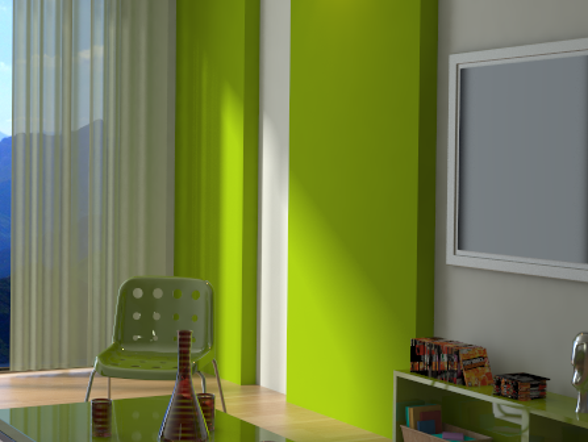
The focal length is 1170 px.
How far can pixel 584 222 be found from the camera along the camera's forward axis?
4637mm

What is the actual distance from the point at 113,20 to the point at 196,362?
9.49ft

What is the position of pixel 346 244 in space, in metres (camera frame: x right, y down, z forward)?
(0.26, 0.11, 5.86)

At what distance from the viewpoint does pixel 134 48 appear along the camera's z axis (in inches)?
283

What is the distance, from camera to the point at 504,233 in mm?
5011

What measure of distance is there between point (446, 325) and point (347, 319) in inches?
24.9

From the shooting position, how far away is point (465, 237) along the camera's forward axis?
5.22m

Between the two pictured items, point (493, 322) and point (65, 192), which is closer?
point (493, 322)

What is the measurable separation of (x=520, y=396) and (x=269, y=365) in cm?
230

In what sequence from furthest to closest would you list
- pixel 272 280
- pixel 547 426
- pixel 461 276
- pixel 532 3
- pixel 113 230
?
pixel 113 230, pixel 272 280, pixel 461 276, pixel 532 3, pixel 547 426

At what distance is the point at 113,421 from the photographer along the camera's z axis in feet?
13.7

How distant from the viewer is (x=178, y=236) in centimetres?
745

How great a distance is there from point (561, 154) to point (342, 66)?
147 cm

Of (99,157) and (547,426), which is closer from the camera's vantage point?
(547,426)

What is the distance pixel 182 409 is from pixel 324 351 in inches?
94.7

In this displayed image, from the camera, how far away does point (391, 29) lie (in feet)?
18.1

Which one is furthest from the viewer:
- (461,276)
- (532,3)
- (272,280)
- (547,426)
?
(272,280)

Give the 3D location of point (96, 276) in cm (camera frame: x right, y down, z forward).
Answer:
(-121, 35, 710)

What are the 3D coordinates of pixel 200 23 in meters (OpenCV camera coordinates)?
(-0.57, -1.22, 7.15)

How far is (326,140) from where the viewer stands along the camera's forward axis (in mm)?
5996

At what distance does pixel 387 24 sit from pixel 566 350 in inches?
68.6

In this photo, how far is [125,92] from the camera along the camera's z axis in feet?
23.4

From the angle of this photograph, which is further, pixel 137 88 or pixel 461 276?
pixel 137 88
